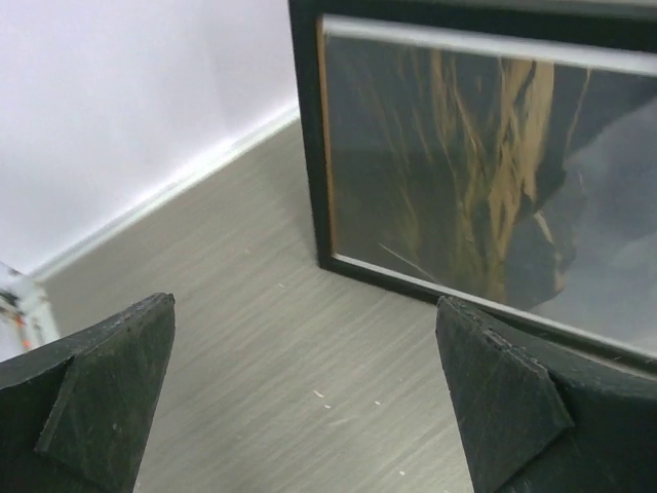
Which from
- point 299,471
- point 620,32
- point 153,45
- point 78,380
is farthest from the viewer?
point 153,45

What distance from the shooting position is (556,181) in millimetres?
348

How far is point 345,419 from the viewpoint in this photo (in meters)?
0.488

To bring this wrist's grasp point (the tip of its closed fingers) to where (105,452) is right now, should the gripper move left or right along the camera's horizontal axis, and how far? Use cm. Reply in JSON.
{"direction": "left", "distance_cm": 4.2}

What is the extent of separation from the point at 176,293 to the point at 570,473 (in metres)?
0.572

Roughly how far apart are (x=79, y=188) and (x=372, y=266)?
412mm

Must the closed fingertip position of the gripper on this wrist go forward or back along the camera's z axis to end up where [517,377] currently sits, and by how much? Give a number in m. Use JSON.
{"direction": "back", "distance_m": 0.056}

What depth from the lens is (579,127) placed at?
311mm

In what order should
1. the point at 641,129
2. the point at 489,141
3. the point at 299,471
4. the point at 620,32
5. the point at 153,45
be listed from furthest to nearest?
the point at 153,45, the point at 299,471, the point at 489,141, the point at 641,129, the point at 620,32

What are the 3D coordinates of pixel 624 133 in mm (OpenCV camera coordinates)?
(196, -75, 301)

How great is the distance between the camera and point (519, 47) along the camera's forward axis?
29.1 cm

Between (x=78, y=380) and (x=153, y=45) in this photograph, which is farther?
(x=153, y=45)

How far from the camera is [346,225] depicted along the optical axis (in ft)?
1.633

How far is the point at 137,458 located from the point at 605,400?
0.111m

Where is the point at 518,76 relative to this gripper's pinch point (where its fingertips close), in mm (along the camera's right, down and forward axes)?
(137, -134, 155)

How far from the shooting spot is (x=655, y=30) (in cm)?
25.4

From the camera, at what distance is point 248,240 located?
2.015 feet

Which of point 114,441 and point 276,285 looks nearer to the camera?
point 114,441

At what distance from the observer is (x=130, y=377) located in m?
0.112

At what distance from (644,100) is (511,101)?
0.252 ft

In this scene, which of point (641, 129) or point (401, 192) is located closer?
point (641, 129)

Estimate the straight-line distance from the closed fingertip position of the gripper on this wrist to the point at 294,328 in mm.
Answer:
406

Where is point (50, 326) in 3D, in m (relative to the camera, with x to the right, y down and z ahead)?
(-0.383, 0.110, 0.592)

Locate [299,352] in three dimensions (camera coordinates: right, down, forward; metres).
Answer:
(-0.036, 0.127, 0.530)

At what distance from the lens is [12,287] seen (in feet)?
2.051

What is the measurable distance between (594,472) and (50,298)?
0.699m
